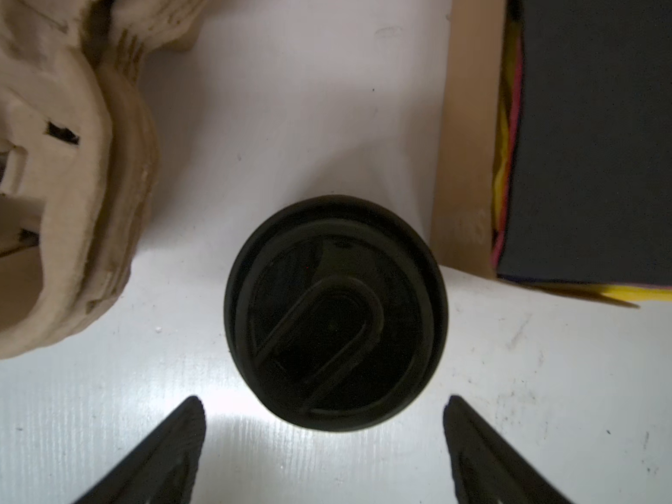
Input: From the camera, how far is the lids near (337, 313)? Tell me briefly.
Output: Depth: 0.104 m.
Input: Quick one: depth of the spot at pixel (154, 160)? Tell me briefly.
Output: It's about 0.104 m away.
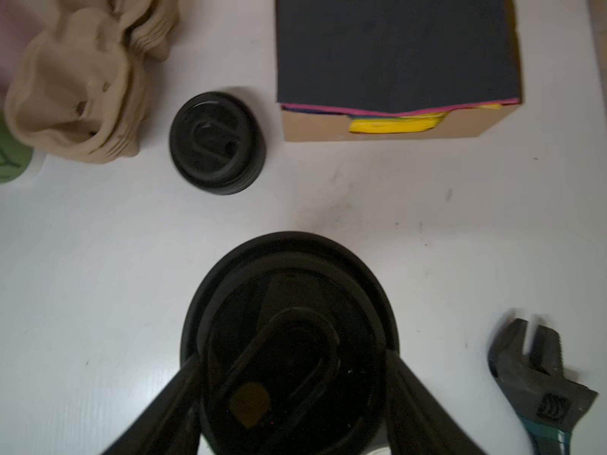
Input: From the camera, how far is the cardboard box near (315, 126)? Tell me briefly.
Output: Depth: 0.236 m.
Input: Quick one: depth of the spot at pixel (151, 160)? Tell me briefly.
Output: It's about 0.266 m away.
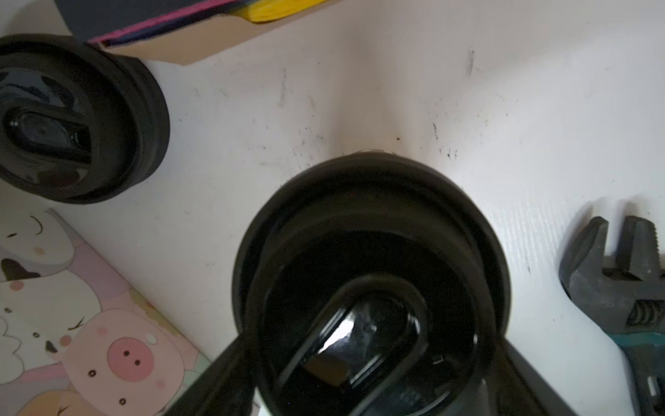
Input: From the camera, how far is the spot at pixel (34, 410)? Tell me briefly.
Output: Depth: 0.176 m.
Input: Quick one: depth of the takeout coffee near (372, 302)? Tell me briefly.
Output: It's about 0.086 m away.
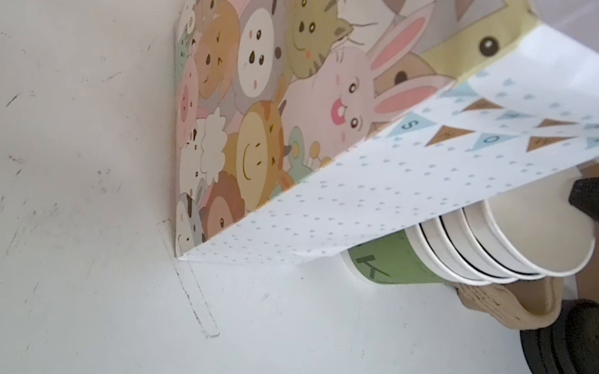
Input: From the camera, how far is the spot at pixel (191, 218)? Tell me briefly.
Output: Depth: 0.302 m.
Input: Quick one: depth of the spot at pixel (319, 107)? Tell me briefly.
Output: It's about 0.193 m away.
